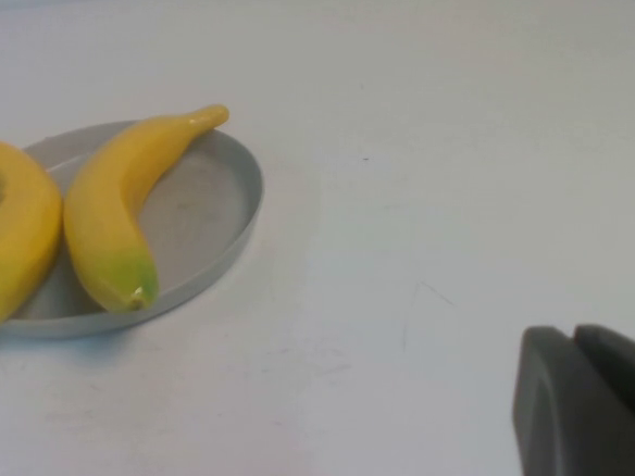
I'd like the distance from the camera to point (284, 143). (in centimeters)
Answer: 43.5 centimeters.
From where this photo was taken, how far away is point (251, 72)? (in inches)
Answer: Around 20.4 inches.
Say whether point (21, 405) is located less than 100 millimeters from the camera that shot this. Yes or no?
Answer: No
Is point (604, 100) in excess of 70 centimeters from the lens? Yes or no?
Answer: No
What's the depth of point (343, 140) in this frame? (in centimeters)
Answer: I'd say 43.3 centimeters.
